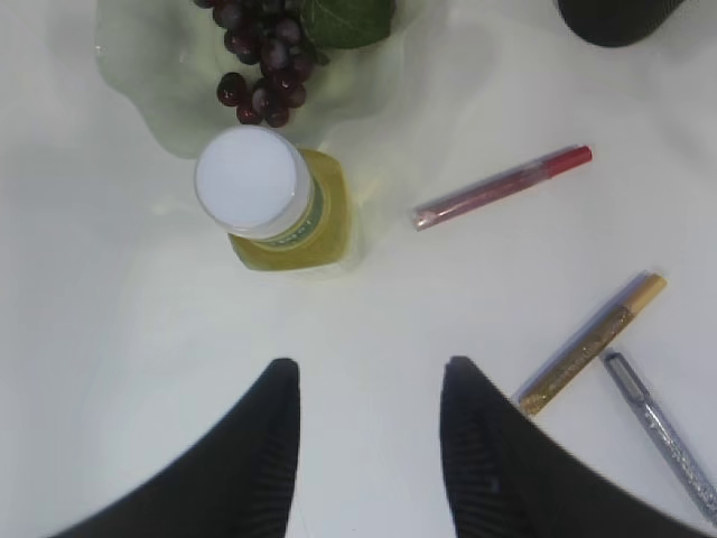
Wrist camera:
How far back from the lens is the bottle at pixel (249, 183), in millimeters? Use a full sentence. Along the camera's viewing axis, the bottle at pixel (249, 183) is 196 mm out.
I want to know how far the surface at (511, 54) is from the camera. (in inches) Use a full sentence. The camera is separated from the surface at (511, 54) by 15.9 in.
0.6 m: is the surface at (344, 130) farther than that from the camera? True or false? False
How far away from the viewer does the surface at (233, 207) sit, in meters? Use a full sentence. The surface at (233, 207) lies at roughly 0.196 m from the camera.
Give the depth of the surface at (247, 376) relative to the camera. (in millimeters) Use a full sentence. From the lens, the surface at (247, 376) is about 392 mm away.
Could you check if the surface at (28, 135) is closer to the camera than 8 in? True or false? False
